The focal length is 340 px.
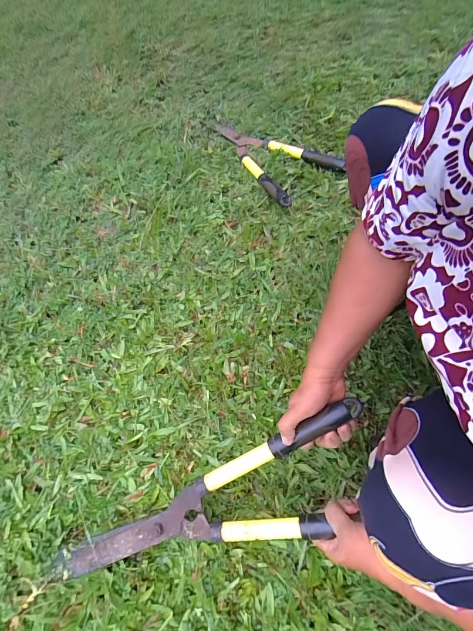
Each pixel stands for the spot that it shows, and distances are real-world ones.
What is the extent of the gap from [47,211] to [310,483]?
2.886ft

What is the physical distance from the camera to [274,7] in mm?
1250

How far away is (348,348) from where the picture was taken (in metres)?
0.433

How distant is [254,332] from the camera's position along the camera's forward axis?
26.46 inches

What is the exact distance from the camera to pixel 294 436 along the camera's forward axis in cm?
44.9

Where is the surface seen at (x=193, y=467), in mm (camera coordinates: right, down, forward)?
(-72, 255, 564)

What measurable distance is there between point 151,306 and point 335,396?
426mm

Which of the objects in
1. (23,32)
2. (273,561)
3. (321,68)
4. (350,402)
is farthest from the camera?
(23,32)

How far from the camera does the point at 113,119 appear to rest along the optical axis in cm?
104.7

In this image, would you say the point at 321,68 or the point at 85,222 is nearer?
the point at 85,222

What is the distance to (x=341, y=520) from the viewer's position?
0.410 m

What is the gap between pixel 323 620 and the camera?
45.8 cm

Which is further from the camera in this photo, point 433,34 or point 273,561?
point 433,34

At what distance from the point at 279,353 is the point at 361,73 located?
3.027 feet

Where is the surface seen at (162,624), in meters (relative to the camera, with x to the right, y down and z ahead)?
(-0.104, 0.434, 0.472)

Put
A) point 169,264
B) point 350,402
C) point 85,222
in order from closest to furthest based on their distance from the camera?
point 350,402 < point 169,264 < point 85,222

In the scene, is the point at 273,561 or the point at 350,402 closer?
the point at 350,402

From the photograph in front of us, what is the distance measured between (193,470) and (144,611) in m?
0.192

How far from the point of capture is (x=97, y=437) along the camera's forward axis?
0.594m

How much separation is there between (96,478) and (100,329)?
0.278m

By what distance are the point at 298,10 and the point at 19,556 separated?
171.5 cm

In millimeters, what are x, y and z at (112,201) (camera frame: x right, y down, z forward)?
(-325, -299, 882)

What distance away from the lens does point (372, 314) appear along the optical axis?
0.412 metres
